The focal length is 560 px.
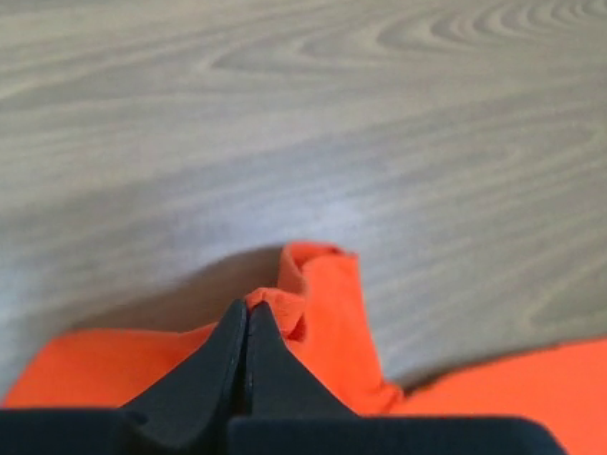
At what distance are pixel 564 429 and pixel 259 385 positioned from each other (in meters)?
0.296

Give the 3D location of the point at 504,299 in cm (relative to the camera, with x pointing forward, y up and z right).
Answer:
(31.6, -4.0, 11.1)

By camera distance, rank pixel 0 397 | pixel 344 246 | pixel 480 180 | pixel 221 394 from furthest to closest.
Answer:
pixel 480 180, pixel 344 246, pixel 0 397, pixel 221 394

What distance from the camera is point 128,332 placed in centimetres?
23.3

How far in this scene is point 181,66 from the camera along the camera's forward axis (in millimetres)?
252

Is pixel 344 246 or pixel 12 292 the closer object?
pixel 12 292

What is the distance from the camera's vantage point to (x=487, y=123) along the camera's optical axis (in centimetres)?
32.0

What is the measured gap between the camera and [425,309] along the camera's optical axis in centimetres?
29.5

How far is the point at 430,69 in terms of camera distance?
0.307 m

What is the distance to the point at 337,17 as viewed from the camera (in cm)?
28.6

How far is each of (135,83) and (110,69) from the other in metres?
0.012

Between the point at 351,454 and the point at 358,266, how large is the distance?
24.9 cm

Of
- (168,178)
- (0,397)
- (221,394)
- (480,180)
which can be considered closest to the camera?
(221,394)

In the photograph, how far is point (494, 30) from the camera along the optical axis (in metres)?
0.327

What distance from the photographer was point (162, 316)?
240mm

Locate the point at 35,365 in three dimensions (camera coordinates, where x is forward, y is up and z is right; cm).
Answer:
(21.7, -5.5, -10.8)

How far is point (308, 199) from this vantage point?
273 millimetres

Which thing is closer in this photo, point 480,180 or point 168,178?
point 168,178

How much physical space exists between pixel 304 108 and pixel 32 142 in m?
0.125

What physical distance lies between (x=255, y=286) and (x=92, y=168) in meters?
0.089

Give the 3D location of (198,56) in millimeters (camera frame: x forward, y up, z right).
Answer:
(256, 78, -48)

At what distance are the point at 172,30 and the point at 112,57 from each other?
0.030 metres
